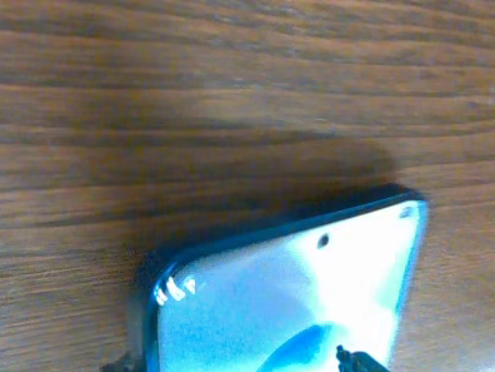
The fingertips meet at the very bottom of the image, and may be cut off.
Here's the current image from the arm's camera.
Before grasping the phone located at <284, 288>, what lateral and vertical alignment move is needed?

0.7 centimeters right, then 2.1 centimeters up.

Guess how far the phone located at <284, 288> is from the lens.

8.9 centimeters.

